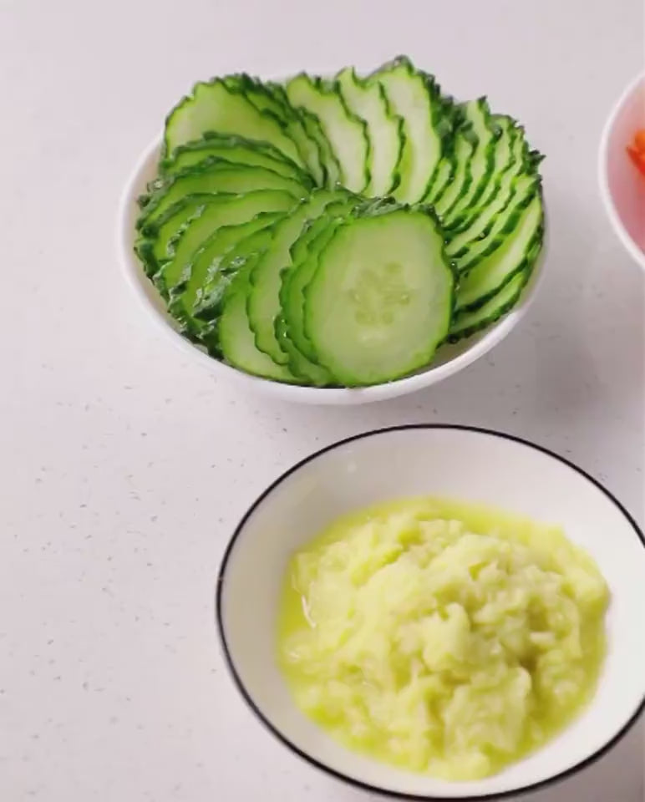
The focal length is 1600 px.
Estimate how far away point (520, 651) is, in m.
0.376
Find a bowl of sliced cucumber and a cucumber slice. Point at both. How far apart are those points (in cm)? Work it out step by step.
Bowl of sliced cucumber: pixel (336, 230), depth ≈ 40.9 cm
Cucumber slice: pixel (380, 296), depth ≈ 41.4 cm
Gap across the image ≈ 2.0 cm
Depth gap = 41.4 - 40.9 = 0.5 cm
Straight-line distance = √(gap across the image² + depth gap²) = √(2.0² + 0.5²) = 2.1 cm
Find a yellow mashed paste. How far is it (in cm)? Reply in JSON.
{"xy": [441, 633], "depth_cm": 37.0}
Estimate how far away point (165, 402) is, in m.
0.450
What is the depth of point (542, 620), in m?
0.381
